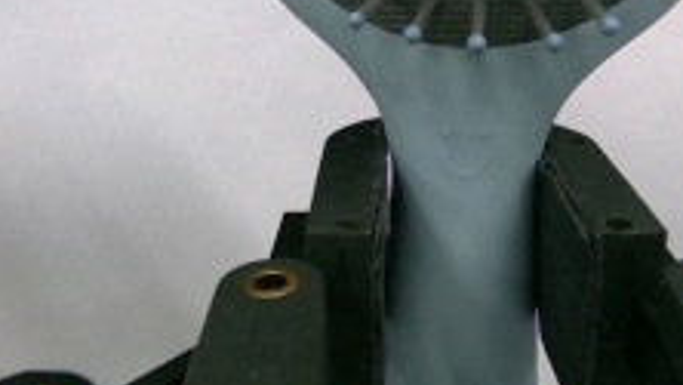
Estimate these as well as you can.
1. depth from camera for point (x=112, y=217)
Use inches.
9.4 inches
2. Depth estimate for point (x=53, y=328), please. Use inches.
8.1 inches
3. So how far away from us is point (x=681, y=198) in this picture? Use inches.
9.6 inches
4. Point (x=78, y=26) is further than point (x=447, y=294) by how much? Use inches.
10.0 inches
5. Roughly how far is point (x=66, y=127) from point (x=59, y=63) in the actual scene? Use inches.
2.1 inches
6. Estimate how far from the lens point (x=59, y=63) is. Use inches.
12.3 inches
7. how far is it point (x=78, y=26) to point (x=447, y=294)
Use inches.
12.1 inches
